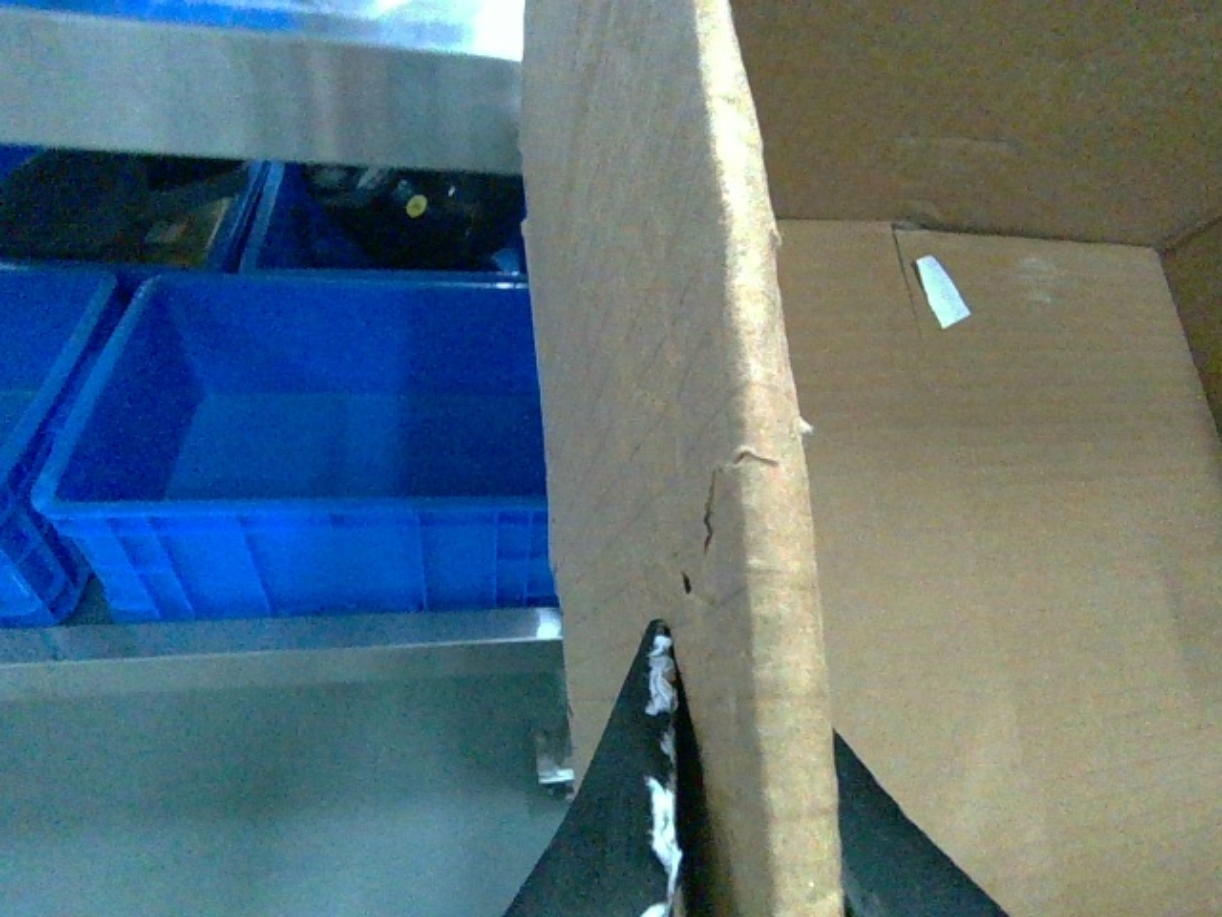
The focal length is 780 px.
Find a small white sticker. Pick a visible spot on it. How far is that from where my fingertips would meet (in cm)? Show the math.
Where the fingertips would meet: at (696, 651), depth: about 10.0 cm
Small white sticker: at (940, 289), depth: about 32.3 cm
Forward = object depth - fingertip depth = 32.3 - 10.0 = 22.3 cm
Right of the fingertips: about 12.2 cm
Down from the fingertips: about -10.2 cm
Straight-line distance = sqrt(forward^2 + right^2 + down^2) = sqrt(22.3^2 + 12.2^2 + (-10.2)^2) = 27.4 cm
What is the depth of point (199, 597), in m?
0.69
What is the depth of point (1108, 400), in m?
0.33
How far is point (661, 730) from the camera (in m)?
0.07
